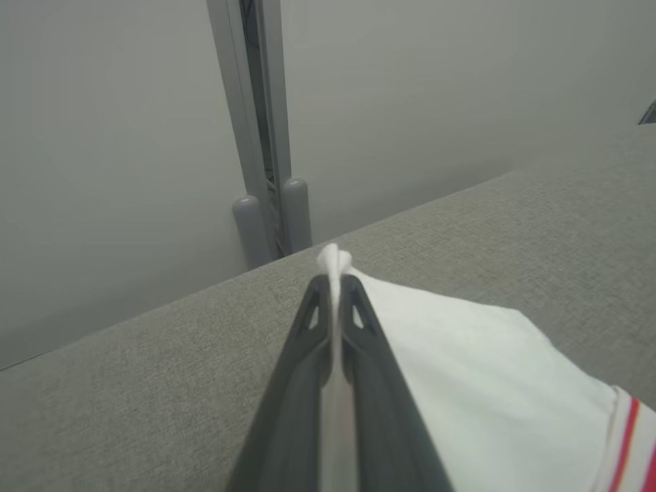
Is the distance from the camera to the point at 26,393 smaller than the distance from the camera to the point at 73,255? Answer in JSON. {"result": true}
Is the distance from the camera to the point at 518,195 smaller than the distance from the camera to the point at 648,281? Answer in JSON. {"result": false}
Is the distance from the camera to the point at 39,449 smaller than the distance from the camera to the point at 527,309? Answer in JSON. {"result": true}
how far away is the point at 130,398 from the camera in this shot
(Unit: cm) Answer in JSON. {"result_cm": 16.3}
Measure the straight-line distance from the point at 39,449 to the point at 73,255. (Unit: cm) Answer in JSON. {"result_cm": 25.0}
